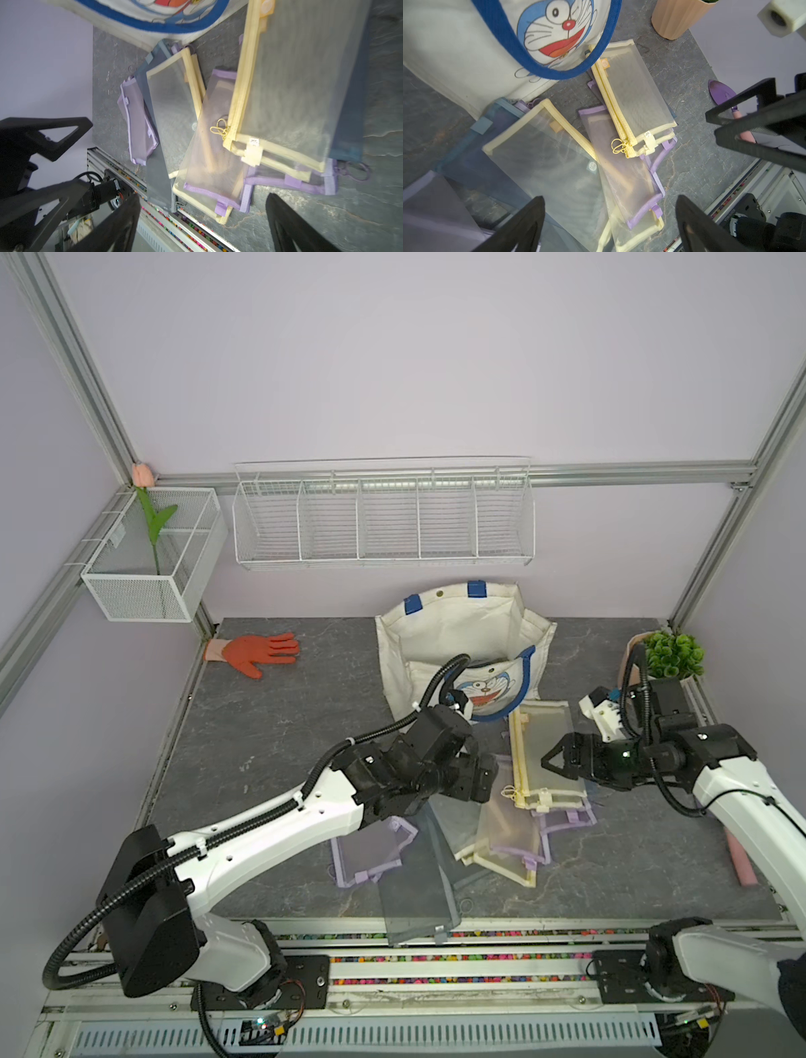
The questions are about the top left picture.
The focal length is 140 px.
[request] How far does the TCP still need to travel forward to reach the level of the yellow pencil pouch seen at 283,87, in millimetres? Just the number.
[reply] 114
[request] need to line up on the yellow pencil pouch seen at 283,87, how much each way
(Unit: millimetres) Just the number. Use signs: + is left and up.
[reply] [-100, 46]
